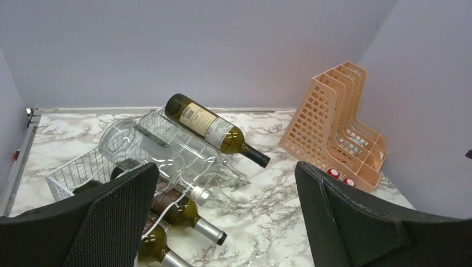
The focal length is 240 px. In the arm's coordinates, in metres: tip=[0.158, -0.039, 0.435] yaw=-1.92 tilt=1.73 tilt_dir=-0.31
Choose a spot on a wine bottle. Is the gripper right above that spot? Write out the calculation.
Wine bottle: pixel (155, 251)
Going straight down, the gripper lands: below the picture
Gap right in the picture ≈ -0.054 m
Gap up in the picture ≈ 0.098 m
Picture right, in the arm's axes = (cos(yaw), sin(yaw)) = (cos(-1.92), sin(-1.92)) = (-0.342, -0.940)
Picture up, in the arm's axes = (-sin(yaw), cos(yaw)) = (0.940, -0.342)
Move = gap right * picture right + gap up * picture up = -0.054 * (-0.342, -0.940) + 0.098 * (0.940, -0.342) = (0.111, 0.017) m
Goal = tip + move = (0.158, -0.039) + (0.111, 0.017) = (0.269, -0.022) m
Length of the move = sqrt(0.111^2 + 0.017^2) = 0.112 m
Lined up (within 0.02 m)? 0.112 >= 0.02, so no
